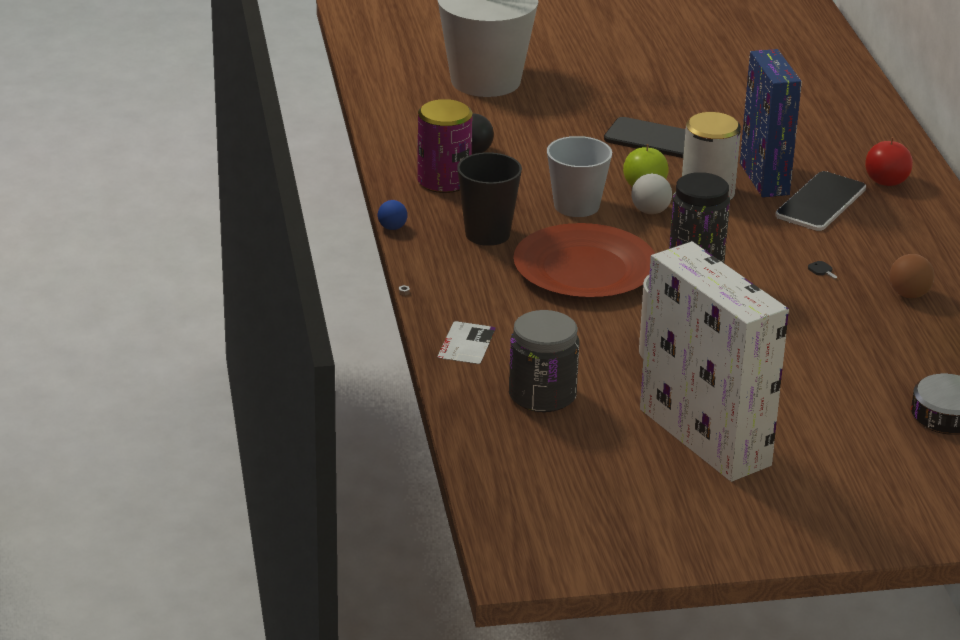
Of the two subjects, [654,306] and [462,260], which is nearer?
[654,306]

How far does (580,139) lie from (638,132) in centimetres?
20.1

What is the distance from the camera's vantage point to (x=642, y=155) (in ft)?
10.494

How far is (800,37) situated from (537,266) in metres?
0.842

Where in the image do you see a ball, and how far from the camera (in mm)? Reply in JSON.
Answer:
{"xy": [651, 194], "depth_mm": 3138}

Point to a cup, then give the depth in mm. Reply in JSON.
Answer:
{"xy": [578, 174], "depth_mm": 3115}

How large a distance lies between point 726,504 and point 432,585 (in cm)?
102.9

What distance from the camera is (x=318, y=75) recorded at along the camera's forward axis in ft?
16.510

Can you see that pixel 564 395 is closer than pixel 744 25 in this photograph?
Yes

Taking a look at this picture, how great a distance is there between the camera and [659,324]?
8.820 ft

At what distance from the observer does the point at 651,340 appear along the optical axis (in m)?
2.712

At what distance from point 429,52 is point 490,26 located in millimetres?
226

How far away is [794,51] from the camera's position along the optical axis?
11.861ft

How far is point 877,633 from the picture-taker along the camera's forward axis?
11.471ft

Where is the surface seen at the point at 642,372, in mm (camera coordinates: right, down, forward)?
(191, 62, 2748)

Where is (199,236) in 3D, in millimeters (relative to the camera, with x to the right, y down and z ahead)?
(-532, -158, 4442)

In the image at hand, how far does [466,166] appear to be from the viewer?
3089 millimetres

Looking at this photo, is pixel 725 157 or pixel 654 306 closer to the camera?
pixel 654 306

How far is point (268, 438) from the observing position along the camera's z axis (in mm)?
3045
